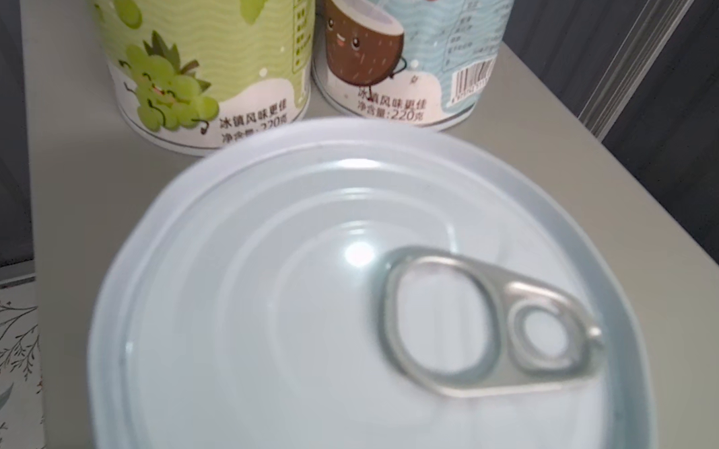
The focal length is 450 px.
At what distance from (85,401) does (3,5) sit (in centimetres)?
38.9

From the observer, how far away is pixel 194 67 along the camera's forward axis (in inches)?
5.46

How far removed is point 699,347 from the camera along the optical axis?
141 millimetres

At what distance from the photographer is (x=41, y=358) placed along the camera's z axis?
0.113 meters

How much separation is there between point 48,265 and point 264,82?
0.276 ft

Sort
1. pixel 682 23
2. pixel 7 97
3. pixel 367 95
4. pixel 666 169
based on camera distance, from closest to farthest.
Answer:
pixel 367 95 → pixel 7 97 → pixel 682 23 → pixel 666 169

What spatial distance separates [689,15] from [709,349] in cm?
67.0

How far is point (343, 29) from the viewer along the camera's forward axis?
16.3 cm

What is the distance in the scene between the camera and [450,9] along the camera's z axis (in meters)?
0.150

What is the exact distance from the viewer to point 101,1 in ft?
0.432

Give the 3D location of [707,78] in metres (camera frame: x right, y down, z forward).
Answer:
(0.459, -0.177, 0.633)

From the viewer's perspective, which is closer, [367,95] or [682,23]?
[367,95]

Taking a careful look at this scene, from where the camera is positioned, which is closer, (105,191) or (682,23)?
(105,191)

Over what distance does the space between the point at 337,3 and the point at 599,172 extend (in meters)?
0.117

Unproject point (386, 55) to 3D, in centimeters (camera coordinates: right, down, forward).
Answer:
(0.9, -5.3, 16.1)

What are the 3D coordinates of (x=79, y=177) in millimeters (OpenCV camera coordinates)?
(-94, -14, 150)

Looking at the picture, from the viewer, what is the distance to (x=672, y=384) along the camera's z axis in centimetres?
13.1

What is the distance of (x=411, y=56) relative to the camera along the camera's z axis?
0.160 m

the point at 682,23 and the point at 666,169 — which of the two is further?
the point at 666,169

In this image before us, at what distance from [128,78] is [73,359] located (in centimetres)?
8.5

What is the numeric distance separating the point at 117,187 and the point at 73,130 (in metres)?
0.033

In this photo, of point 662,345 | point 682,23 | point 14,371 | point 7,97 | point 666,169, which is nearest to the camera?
point 662,345

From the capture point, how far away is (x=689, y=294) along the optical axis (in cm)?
15.3
